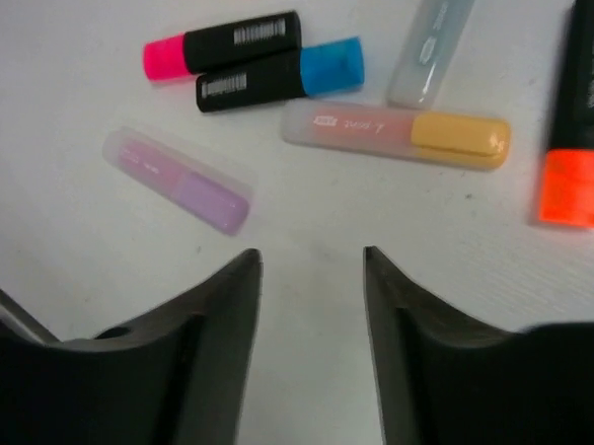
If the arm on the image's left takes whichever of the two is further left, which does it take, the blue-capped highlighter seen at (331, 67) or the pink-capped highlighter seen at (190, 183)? The pink-capped highlighter.
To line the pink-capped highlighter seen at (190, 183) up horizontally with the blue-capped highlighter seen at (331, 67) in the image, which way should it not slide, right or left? Left.
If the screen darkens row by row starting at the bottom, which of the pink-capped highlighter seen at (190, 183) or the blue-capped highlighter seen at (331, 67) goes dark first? The pink-capped highlighter.
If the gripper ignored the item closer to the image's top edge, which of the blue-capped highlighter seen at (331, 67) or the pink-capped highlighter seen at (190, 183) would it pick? The pink-capped highlighter.
